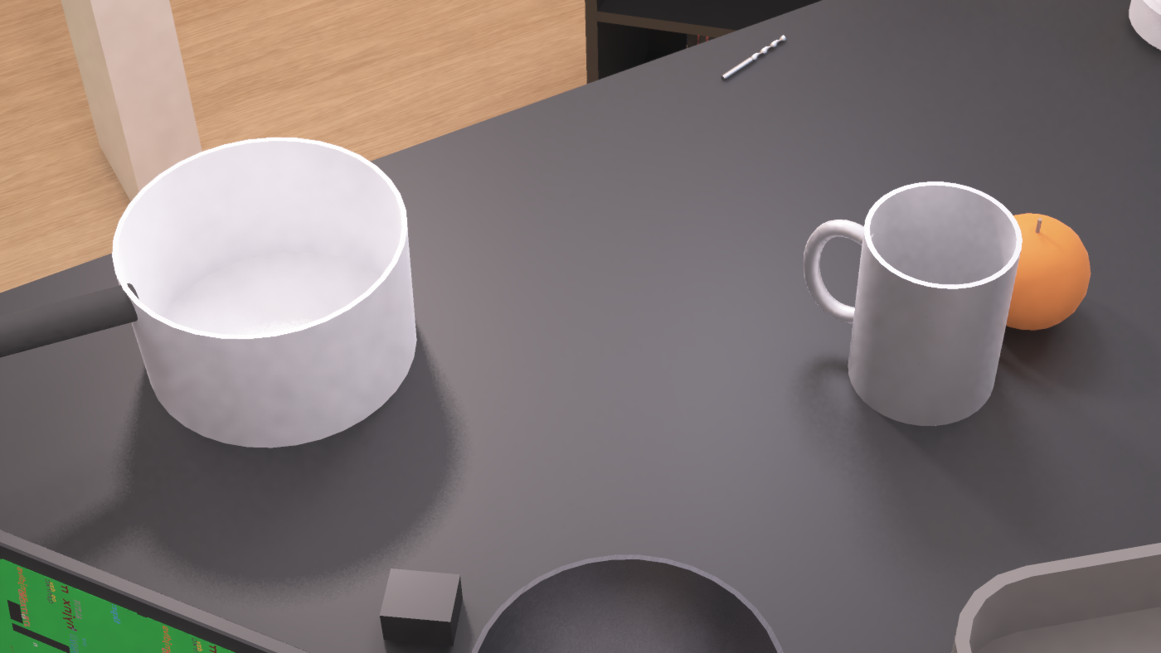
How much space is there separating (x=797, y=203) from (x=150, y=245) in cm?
41.6

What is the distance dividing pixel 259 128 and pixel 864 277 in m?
1.84

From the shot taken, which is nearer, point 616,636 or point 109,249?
point 616,636

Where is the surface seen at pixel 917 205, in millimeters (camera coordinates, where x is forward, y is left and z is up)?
(1096, -195, 70)

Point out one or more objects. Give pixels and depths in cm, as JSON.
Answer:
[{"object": "block", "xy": [421, 607], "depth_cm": 100.0}]

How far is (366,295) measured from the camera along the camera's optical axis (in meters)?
1.06

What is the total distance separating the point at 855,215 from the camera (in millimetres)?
1236

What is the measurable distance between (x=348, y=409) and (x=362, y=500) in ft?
0.19

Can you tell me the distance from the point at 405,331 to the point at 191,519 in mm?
167

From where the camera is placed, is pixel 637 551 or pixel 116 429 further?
pixel 116 429

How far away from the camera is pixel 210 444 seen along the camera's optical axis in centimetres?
111.2

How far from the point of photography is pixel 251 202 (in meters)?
1.19

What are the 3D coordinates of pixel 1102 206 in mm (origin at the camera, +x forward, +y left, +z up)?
(1237, -341, 78)

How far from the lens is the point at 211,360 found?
3.463 feet

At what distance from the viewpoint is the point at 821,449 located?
3.605 ft

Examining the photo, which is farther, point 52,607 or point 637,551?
point 637,551

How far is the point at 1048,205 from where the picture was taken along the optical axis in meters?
1.24

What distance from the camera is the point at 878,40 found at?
1365 mm
